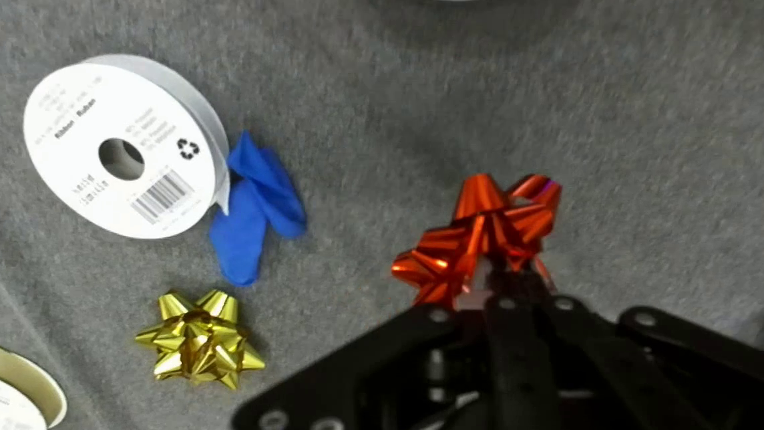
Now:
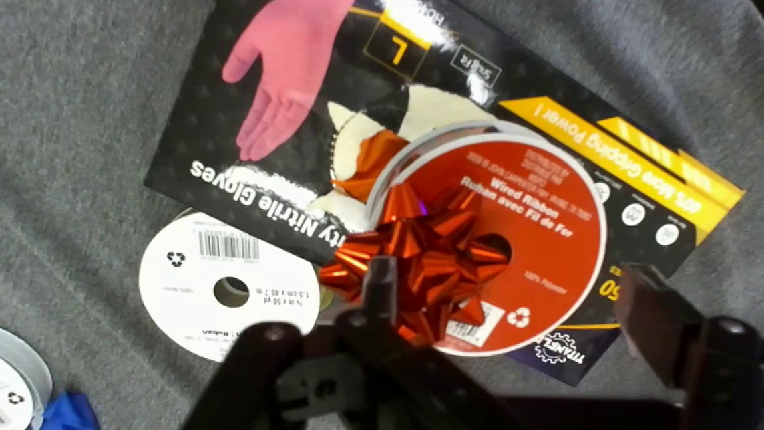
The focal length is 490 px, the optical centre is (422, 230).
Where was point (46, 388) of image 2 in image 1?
[221, 136]
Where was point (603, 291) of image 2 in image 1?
out of view
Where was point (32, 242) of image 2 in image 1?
out of view
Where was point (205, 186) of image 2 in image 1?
out of view
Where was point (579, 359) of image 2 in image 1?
out of view
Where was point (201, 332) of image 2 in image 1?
out of view
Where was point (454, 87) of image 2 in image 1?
out of view
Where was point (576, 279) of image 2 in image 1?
out of view
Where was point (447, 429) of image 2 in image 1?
on the gripper
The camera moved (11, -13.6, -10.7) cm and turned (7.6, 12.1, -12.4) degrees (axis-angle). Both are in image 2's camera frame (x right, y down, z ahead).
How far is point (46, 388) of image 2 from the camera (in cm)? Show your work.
Match in image 1: (221, 136)
Lens distortion: small
Corrected for the turn = (221, 136) rotated by (-7.6, -12.1, 12.4) degrees = (115, 139)
Parallax in y = 139 - 388 = -249 px
Pixels from centre = 139 - 230 = -91 px
Depth = (focal length * move down - pixels from centre * move ahead) / parallax = (490 * (-13.6) - (-91) * (-10.7)) / (-249) = (-6664 - 973.7) / (-249) = -7637.7 / (-249) = 30.7 cm
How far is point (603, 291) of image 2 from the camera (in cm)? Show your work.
Match in image 1: out of view, so can't triangulate
Depth by eye ≈ 24.1 cm
